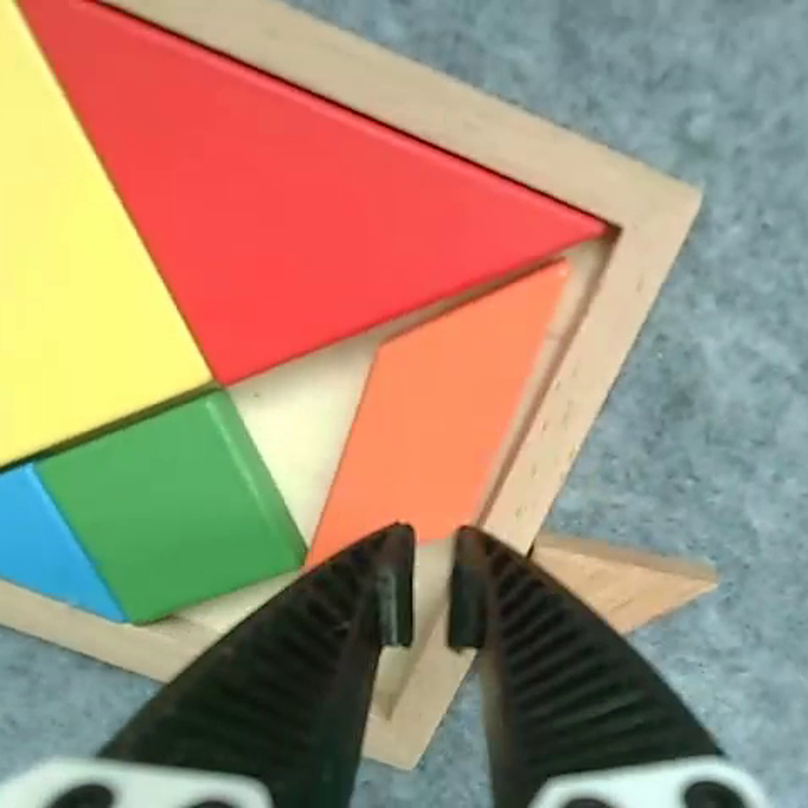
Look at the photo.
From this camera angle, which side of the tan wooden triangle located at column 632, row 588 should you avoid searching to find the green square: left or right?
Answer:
Right
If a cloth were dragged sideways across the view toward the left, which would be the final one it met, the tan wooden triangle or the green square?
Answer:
The green square
